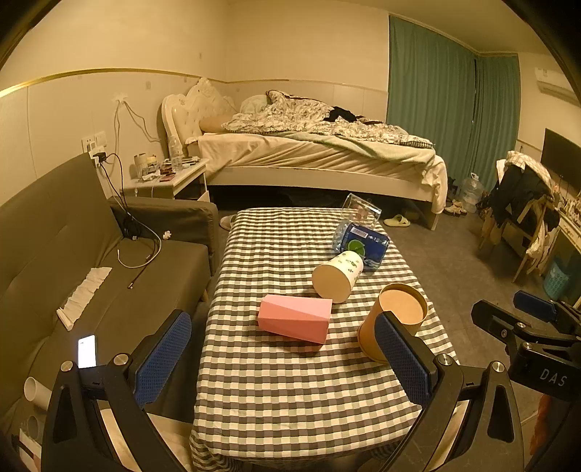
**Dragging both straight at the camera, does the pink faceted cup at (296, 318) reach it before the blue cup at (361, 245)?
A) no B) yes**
B) yes

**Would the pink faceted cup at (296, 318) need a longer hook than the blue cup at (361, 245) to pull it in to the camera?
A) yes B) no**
B) no

